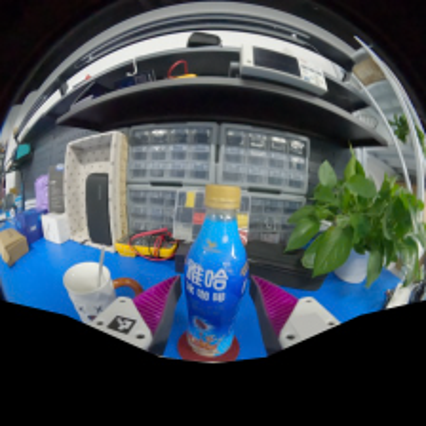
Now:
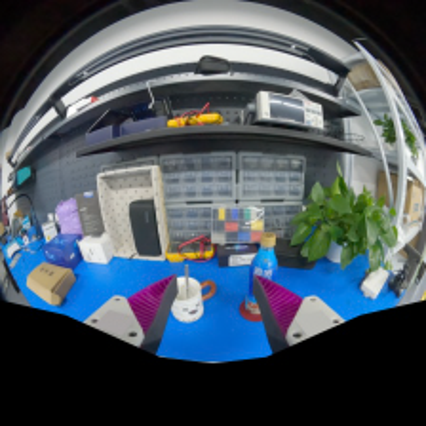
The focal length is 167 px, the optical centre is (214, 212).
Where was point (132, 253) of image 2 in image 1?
[85, 239]
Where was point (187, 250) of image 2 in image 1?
[141, 243]
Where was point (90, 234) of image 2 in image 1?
[54, 211]
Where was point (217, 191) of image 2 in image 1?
[190, 170]
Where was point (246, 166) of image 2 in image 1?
[229, 141]
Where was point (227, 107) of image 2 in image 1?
hidden
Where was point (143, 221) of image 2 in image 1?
[96, 197]
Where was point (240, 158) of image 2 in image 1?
[223, 131]
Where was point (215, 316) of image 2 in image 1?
hidden
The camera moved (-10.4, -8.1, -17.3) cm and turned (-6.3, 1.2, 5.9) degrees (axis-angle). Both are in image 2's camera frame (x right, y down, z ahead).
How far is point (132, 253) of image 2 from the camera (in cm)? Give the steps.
Same point in image 1: (85, 239)
Lens distortion: too large to triangulate
Depth ≈ 61.4 cm
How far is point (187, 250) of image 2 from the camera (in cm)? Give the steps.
Same point in image 1: (141, 243)
Lens distortion: too large to triangulate
Depth ≈ 60.3 cm
